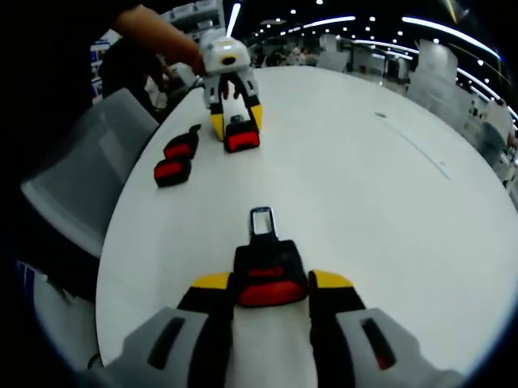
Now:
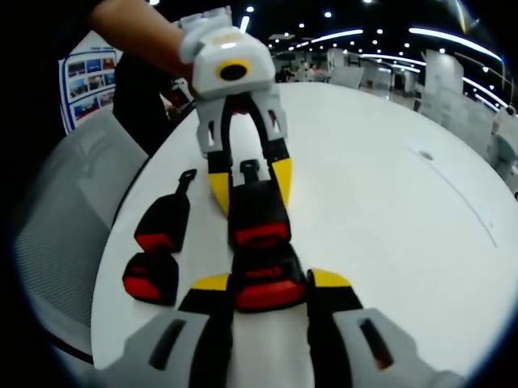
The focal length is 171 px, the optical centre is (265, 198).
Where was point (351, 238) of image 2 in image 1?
[305, 151]
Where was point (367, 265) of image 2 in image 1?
[315, 164]
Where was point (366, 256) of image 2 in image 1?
[314, 160]
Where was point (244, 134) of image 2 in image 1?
[237, 105]
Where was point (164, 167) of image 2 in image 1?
[176, 129]
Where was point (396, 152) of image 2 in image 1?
[355, 115]
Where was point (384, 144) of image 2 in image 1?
[346, 110]
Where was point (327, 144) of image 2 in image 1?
[299, 109]
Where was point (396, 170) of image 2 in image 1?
[350, 124]
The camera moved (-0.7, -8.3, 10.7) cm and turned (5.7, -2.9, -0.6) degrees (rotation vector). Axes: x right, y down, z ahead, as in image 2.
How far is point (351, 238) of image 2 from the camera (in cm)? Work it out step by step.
Match in image 1: (305, 151)
Lens distortion: too large to triangulate
Depth ≈ 14.5 cm
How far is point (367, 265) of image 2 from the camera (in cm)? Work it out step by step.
Match in image 1: (315, 164)
Lens distortion: too large to triangulate
Depth ≈ 12.1 cm
